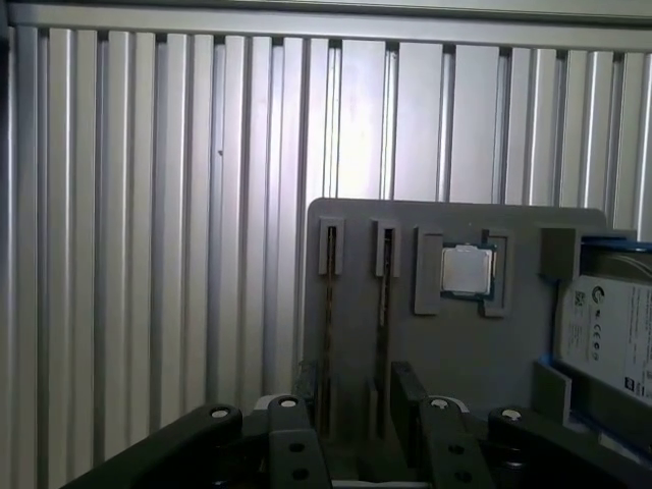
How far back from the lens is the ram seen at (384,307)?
27.0 centimetres from the camera.
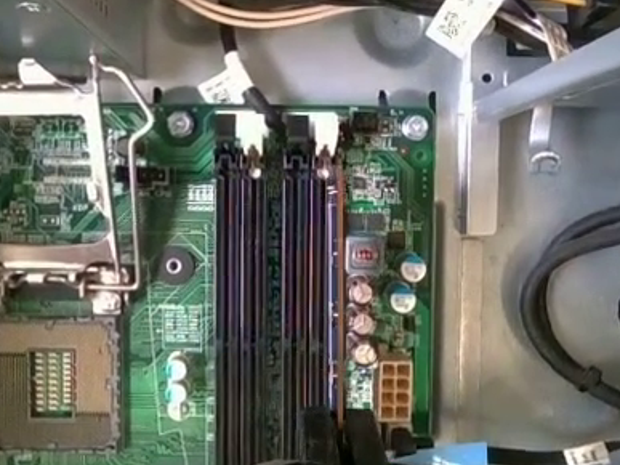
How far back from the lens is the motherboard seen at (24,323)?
19.0 centimetres from the camera.
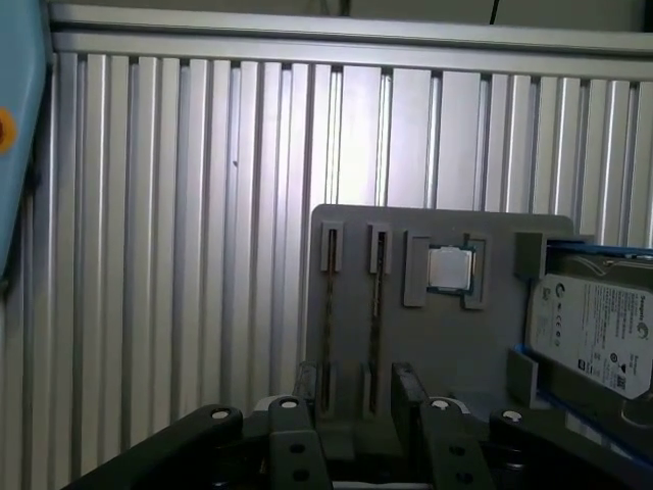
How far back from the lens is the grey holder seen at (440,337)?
31.5 centimetres from the camera.
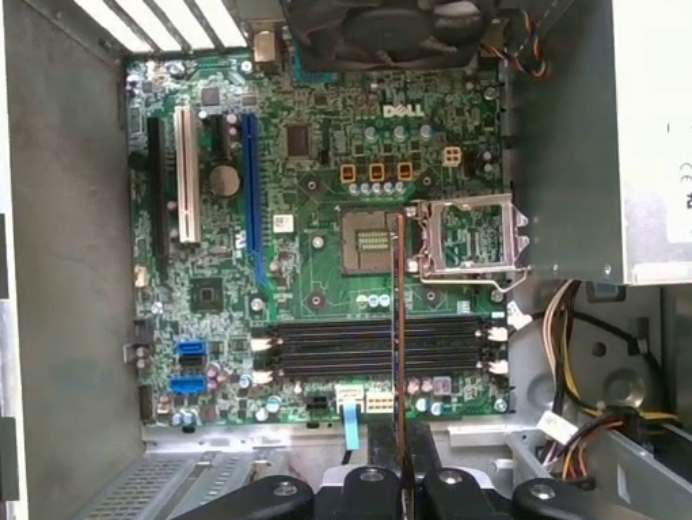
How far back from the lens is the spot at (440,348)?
34.3 centimetres from the camera.
